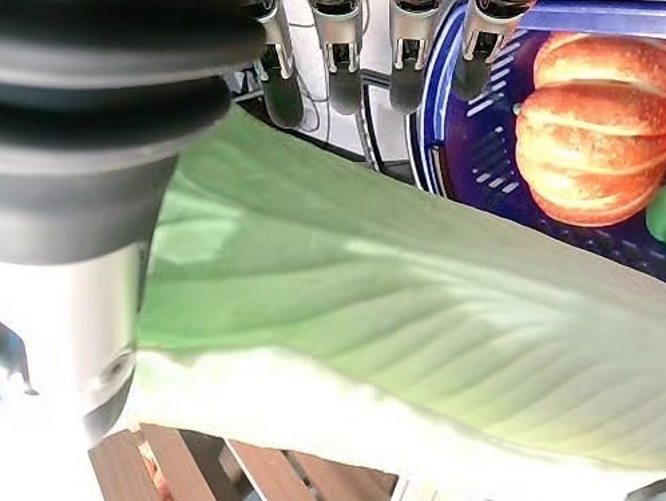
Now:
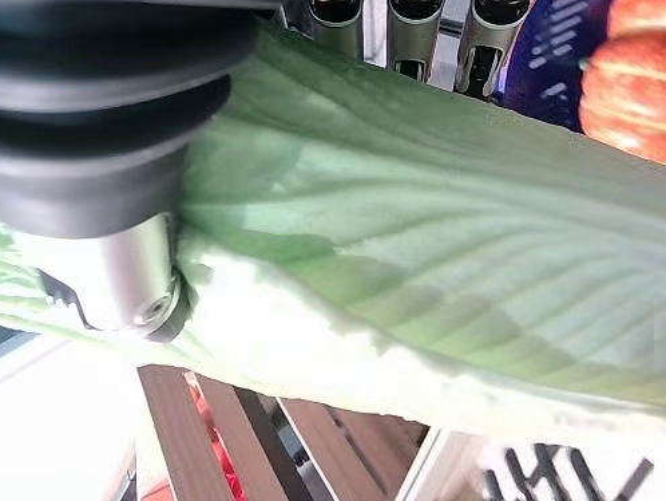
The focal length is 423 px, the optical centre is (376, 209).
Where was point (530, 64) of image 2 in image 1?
[468, 113]
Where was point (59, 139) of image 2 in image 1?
on the gripper
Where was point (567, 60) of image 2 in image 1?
[502, 106]
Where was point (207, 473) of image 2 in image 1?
out of view
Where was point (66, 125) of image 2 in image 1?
on the gripper
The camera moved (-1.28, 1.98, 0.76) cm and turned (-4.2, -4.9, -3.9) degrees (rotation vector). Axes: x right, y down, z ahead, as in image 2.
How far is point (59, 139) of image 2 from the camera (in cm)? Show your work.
Same point in image 1: it moves with the camera, so can't triangulate
Depth ≈ 5.0 cm
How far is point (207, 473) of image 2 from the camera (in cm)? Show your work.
Same point in image 1: out of view, so can't triangulate
Depth ≈ 57.2 cm
